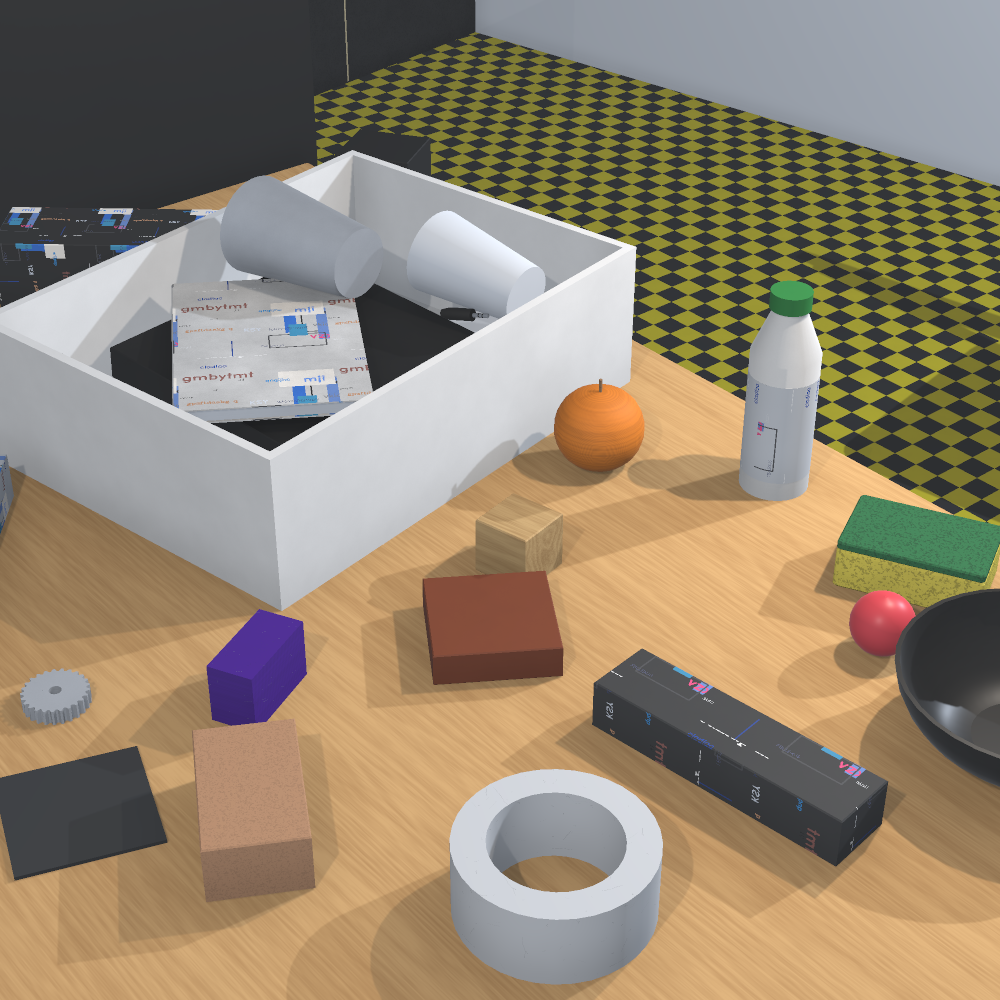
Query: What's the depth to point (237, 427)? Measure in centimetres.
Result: 131.6 centimetres.
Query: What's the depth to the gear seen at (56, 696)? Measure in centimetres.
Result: 115.8 centimetres.
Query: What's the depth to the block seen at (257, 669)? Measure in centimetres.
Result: 113.0 centimetres.
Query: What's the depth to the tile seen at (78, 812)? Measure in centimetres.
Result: 108.3 centimetres.
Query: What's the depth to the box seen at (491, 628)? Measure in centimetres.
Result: 119.5 centimetres.
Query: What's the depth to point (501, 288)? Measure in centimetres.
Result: 139.8 centimetres.
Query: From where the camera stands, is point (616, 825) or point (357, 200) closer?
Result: Point (616, 825).
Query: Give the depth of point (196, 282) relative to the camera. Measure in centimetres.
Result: 149.6 centimetres.
